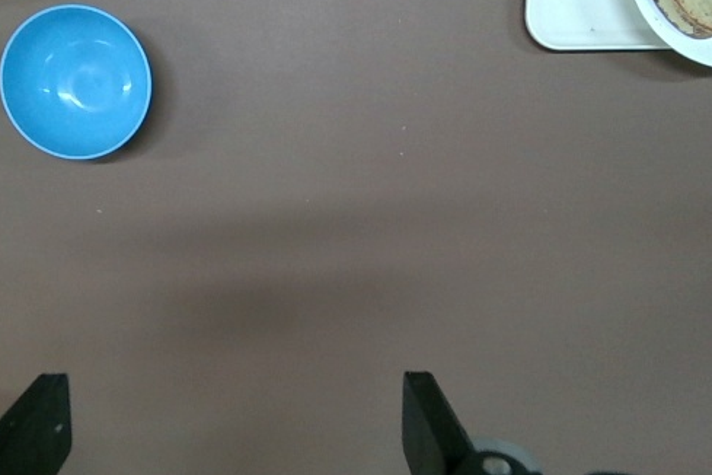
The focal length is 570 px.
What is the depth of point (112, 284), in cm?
57.1
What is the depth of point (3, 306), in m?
0.576
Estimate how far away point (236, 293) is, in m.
0.570
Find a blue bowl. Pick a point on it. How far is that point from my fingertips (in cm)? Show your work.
Where the fingertips would meet: at (238, 384), depth ≈ 16.4 cm
Blue bowl: at (76, 80), depth ≈ 53.5 cm
Ahead = object depth − fingertip depth = 53.5 − 16.4 = 37.1 cm
Right of the fingertips ≈ -17.8 cm
Down from the fingertips ≈ -14.8 cm
Straight-line distance = √(ahead² + right² + down²) = √(37.1² + (-17.8)² + (-14.8)²) = 43.7 cm
